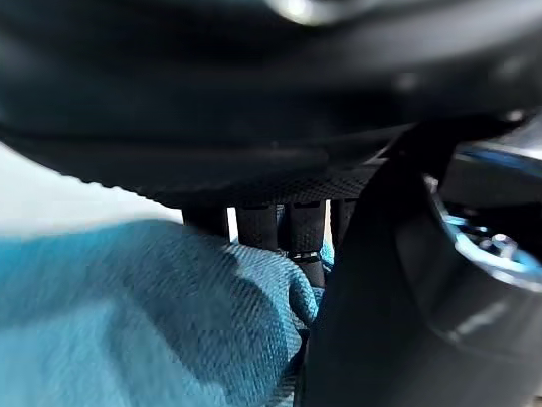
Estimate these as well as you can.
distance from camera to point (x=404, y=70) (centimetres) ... 5.0
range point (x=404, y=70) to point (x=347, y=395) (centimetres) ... 6.8
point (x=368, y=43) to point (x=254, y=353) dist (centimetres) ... 7.2
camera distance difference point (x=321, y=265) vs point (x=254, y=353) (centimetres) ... 3.8
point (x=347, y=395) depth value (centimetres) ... 6.7
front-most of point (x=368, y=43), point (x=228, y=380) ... point (x=368, y=43)
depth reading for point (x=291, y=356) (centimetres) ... 7.9
